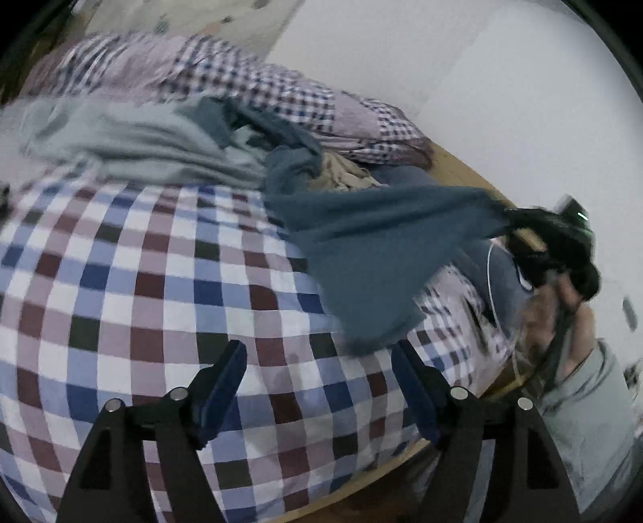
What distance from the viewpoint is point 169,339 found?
152mm

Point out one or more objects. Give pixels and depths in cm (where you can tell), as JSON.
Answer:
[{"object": "dark teal garment", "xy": [373, 246]}, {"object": "pale grey-green garment", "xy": [133, 141], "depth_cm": 23.9}, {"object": "checked bedspread", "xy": [161, 306], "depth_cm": 16.2}]

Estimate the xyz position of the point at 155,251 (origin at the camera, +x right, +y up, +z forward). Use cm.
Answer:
(-14.4, 2.4, 18.7)

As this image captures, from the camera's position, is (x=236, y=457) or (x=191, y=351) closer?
(x=236, y=457)

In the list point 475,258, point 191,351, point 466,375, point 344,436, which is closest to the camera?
point 191,351

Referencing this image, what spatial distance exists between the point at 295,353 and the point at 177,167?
28.5cm

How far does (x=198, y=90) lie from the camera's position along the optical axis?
0.561 meters

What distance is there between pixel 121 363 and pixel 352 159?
112.3 cm

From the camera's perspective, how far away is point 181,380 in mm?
142

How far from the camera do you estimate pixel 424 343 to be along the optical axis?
0.328 m

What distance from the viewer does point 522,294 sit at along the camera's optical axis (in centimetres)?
56.8

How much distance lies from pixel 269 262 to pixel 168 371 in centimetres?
14.6

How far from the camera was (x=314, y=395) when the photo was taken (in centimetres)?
18.8

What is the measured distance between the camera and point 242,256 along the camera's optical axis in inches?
9.35

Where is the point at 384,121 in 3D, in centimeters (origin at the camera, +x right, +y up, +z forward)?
(31.2, 72.0, 93.9)

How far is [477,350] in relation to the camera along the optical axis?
0.447 metres

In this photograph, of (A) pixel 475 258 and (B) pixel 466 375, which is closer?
(B) pixel 466 375

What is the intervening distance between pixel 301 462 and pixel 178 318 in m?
0.146
